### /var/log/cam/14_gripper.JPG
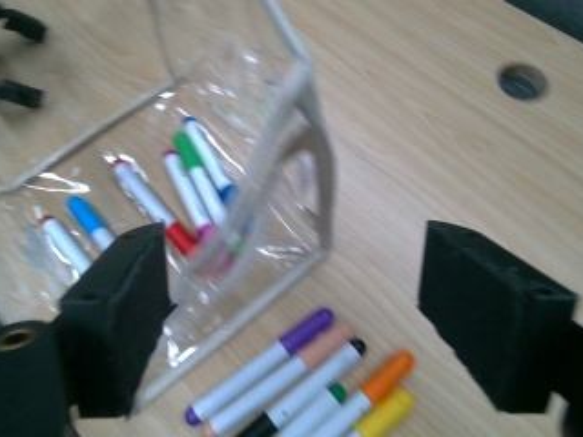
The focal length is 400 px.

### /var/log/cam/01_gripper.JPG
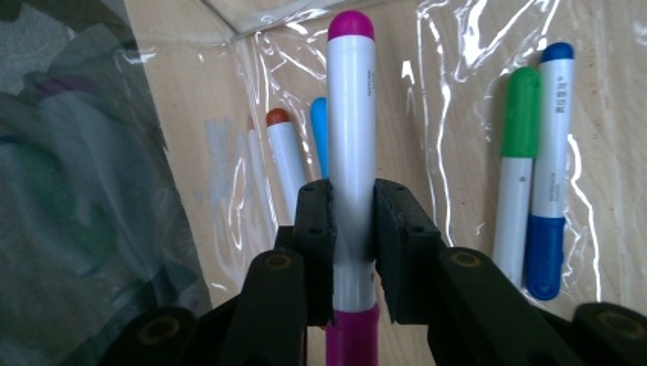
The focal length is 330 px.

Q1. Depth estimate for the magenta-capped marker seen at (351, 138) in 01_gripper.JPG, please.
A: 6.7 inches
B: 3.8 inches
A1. B

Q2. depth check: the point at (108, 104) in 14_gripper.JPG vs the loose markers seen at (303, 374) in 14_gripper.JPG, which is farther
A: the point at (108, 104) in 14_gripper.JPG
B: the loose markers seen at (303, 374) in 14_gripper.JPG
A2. A

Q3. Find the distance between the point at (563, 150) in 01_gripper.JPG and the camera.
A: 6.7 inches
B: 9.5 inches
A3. A

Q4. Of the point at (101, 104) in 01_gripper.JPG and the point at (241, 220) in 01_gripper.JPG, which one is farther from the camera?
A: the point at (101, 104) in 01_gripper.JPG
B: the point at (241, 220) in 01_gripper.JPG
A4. A

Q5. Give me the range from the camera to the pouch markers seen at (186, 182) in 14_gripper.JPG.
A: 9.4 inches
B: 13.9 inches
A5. B

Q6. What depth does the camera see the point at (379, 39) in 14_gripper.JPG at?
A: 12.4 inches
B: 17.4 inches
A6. B

